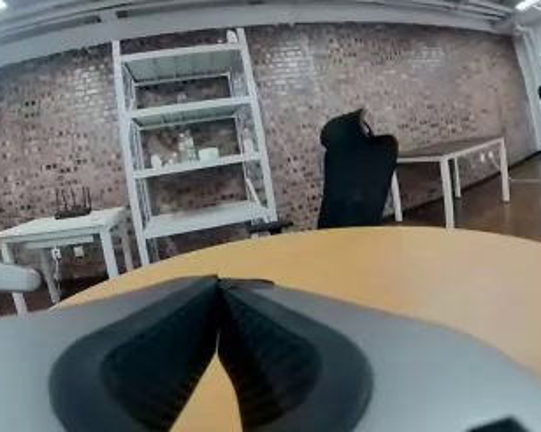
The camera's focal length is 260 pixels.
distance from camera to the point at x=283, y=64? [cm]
224.2 cm
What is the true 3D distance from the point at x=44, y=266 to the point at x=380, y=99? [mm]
3528 mm
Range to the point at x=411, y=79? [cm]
265.9 cm
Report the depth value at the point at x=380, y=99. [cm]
257.3 cm
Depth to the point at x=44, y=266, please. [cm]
173.0 cm
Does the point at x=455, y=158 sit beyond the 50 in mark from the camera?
yes
